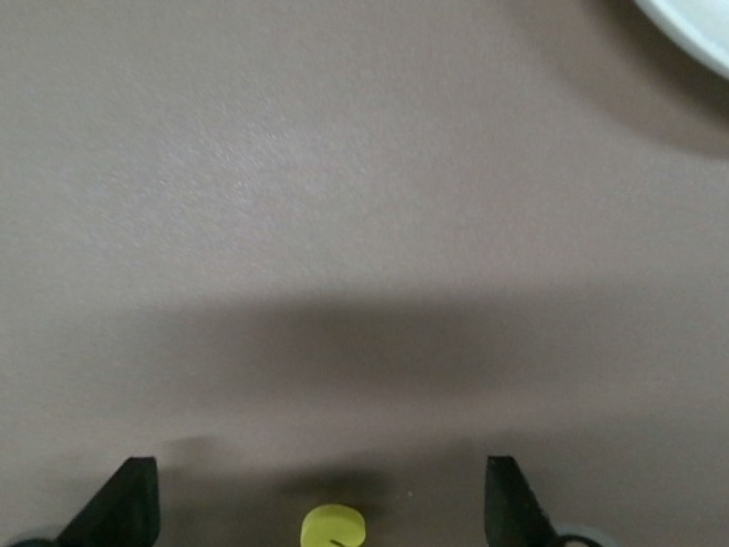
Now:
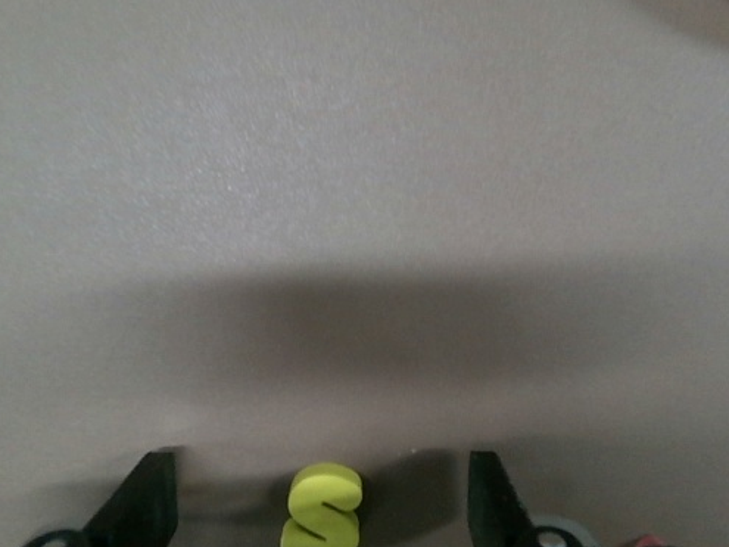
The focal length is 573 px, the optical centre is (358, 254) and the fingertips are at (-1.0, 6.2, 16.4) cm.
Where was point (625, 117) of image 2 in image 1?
[599, 184]
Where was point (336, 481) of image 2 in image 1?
[342, 522]
